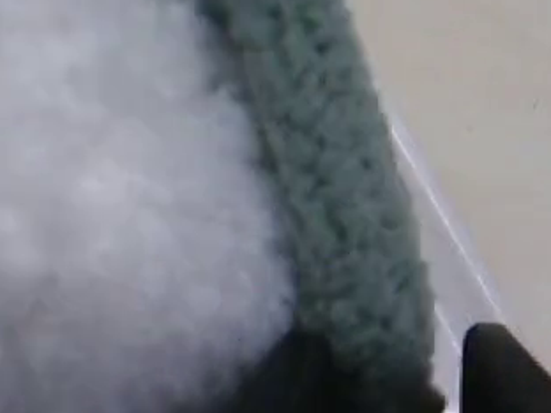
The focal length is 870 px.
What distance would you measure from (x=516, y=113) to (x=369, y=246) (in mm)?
213

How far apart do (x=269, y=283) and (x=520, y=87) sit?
0.221 metres

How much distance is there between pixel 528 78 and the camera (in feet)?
1.033

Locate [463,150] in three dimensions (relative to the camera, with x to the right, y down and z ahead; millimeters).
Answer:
(67, -20, 305)

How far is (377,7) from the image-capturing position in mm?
313

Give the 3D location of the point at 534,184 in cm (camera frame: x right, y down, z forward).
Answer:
(9.3, -0.8, 30.5)

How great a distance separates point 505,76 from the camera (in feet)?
1.029

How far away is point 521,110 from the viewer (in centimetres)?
31.1

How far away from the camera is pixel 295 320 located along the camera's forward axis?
0.393ft

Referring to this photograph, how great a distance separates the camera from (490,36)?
31.7cm

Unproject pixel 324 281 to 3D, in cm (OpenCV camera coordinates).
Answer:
(0.7, 1.0, 11.7)

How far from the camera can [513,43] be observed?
0.317 metres

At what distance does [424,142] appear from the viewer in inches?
11.94

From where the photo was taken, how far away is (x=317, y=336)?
116 millimetres
